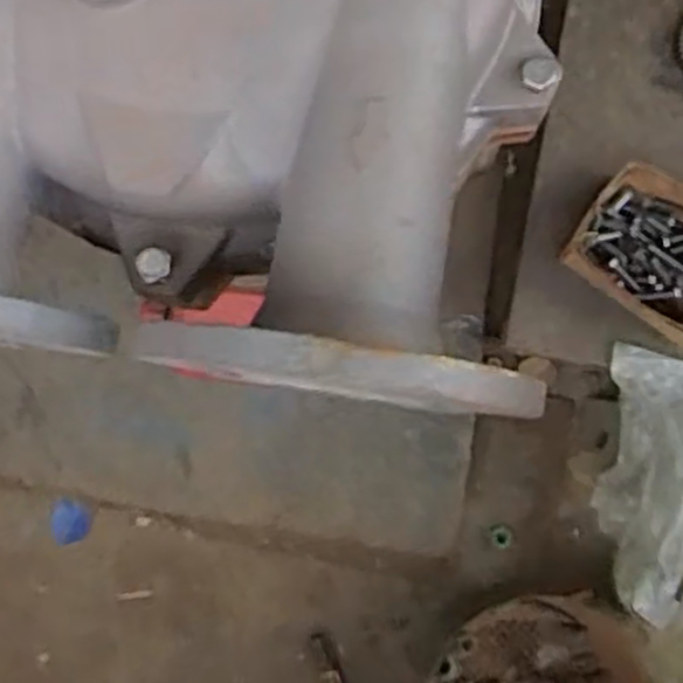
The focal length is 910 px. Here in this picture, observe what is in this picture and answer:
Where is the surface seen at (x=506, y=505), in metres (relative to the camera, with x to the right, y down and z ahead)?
(0.202, 0.195, 1.127)

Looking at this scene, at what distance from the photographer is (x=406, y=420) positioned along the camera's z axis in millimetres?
1115

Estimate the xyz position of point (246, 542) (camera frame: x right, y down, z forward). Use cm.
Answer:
(-11.0, 23.1, 111.1)

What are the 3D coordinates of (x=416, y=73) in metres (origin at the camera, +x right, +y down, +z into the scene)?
(0.032, -0.115, 0.374)

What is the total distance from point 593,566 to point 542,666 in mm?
126

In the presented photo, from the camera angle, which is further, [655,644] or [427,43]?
[655,644]

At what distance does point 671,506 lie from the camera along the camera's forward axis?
3.307 feet

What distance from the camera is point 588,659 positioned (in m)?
1.083

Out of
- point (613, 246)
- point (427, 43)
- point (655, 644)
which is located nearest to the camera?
point (427, 43)

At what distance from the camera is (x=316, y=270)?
1.221ft

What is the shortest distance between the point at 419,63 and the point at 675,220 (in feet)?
2.250

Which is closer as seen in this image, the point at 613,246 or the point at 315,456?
the point at 613,246

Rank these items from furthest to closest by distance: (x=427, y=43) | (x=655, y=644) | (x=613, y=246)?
(x=655, y=644) → (x=613, y=246) → (x=427, y=43)

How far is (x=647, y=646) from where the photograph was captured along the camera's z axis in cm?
109.9

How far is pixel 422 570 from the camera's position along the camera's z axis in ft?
3.663

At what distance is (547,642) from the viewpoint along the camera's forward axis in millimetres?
1097

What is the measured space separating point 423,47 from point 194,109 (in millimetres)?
103

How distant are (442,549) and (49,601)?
0.466 metres

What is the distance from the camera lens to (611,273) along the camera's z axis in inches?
38.75

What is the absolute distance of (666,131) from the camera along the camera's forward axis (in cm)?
101.4

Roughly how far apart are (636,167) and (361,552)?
1.795 feet

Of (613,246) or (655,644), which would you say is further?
(655,644)

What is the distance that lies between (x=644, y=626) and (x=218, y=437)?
54.4 cm
